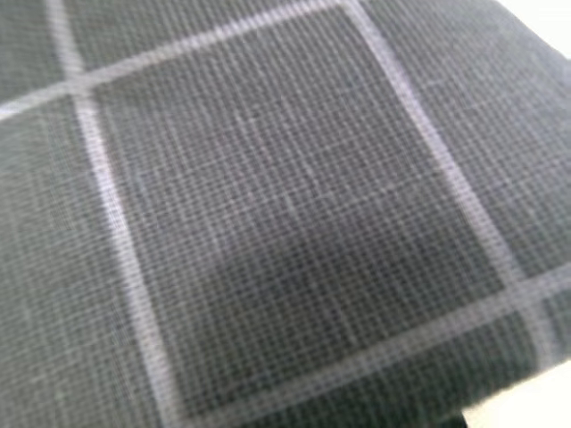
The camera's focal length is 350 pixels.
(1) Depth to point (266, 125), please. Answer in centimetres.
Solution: 6.8 centimetres
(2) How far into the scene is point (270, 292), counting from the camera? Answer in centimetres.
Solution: 6.2 centimetres
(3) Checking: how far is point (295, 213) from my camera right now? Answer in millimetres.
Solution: 65 millimetres
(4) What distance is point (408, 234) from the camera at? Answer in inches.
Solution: 2.5 inches
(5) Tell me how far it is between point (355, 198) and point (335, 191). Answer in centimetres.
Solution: 0.4 centimetres
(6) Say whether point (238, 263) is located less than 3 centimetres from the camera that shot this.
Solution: No
